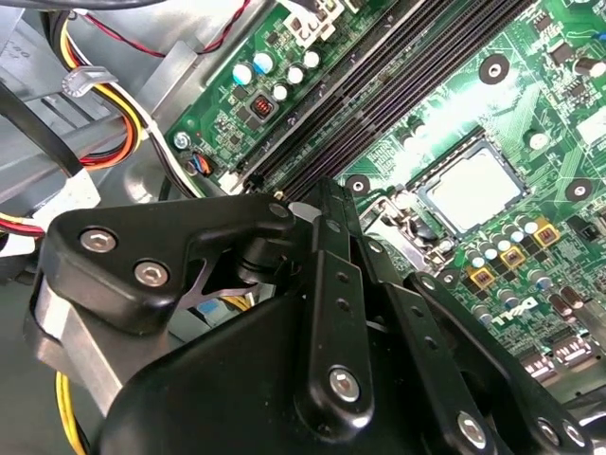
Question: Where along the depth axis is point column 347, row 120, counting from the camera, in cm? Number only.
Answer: 16.4

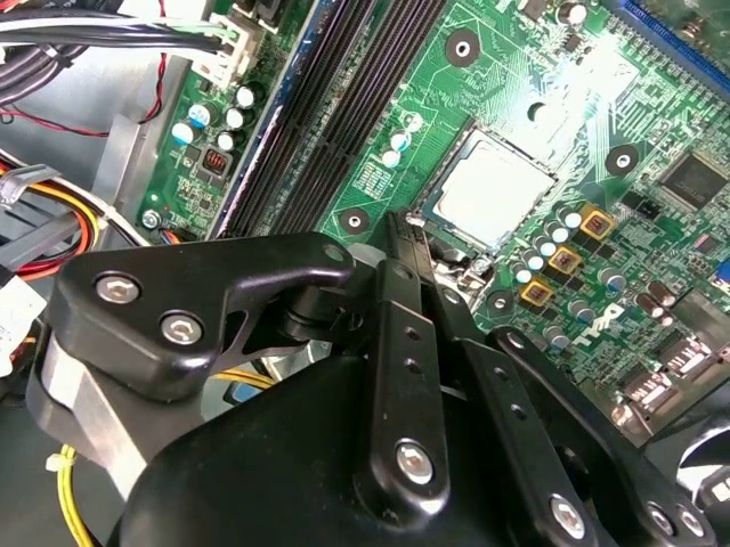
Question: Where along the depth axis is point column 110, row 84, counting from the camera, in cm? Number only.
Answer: 17.9

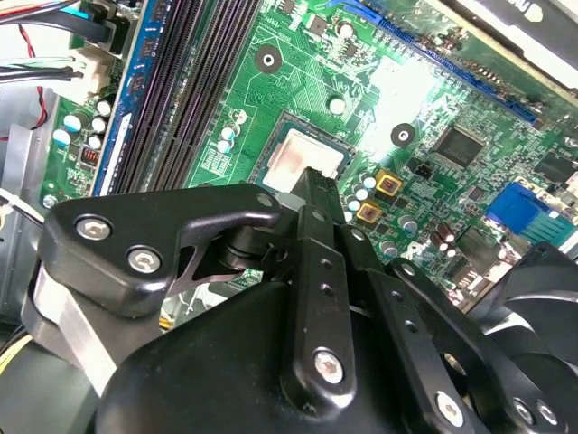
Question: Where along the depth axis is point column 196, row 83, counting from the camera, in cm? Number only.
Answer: 16.3

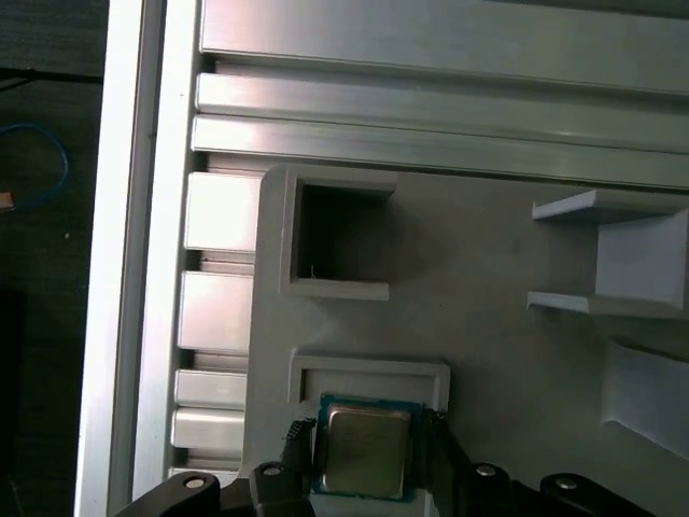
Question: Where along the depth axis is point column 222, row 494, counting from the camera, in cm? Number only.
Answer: 10.4

